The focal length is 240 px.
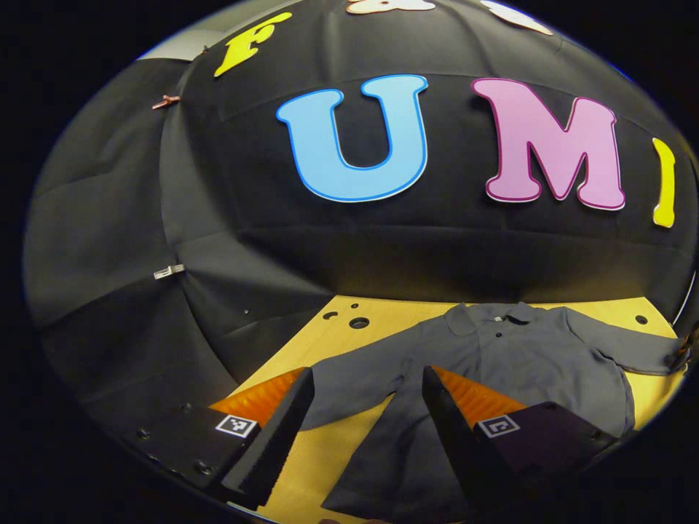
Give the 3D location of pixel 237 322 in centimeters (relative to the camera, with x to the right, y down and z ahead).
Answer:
(-37.8, 22.1, 68.9)

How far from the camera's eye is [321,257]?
24.49 inches

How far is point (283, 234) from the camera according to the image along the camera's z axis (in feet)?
2.020

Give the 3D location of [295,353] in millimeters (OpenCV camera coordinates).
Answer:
(-128, 236, 488)

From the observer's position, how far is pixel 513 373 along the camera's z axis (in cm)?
29.8

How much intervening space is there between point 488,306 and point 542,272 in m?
0.171

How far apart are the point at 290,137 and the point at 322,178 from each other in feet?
0.472

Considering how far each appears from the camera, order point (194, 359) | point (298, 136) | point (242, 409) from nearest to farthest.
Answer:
1. point (242, 409)
2. point (298, 136)
3. point (194, 359)

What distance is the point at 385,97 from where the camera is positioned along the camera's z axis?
13.56 inches

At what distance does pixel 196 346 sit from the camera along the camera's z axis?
0.586 m

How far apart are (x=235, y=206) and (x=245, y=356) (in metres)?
0.558

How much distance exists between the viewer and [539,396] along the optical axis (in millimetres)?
219

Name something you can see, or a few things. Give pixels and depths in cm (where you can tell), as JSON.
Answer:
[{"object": "counter", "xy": [333, 444]}, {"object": "garment", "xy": [522, 356], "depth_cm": 32.5}]

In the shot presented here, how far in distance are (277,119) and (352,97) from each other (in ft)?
0.649

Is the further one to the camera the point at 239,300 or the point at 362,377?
the point at 239,300

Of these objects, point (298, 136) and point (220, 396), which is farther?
point (220, 396)

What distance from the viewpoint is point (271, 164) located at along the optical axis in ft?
1.687

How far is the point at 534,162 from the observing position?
286mm
